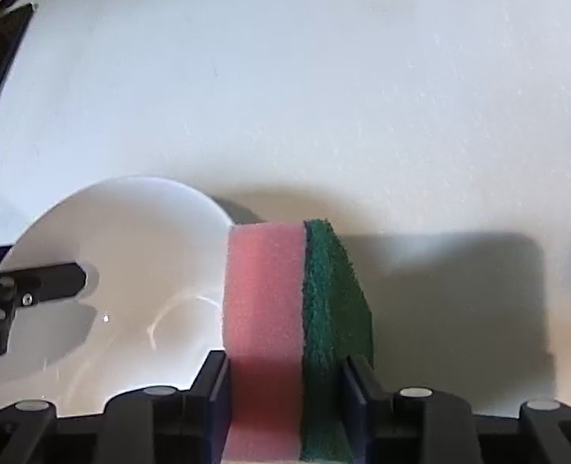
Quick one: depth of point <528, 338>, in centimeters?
20.8 centimeters

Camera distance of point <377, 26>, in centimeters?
30.9 centimeters

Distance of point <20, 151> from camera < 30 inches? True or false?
True

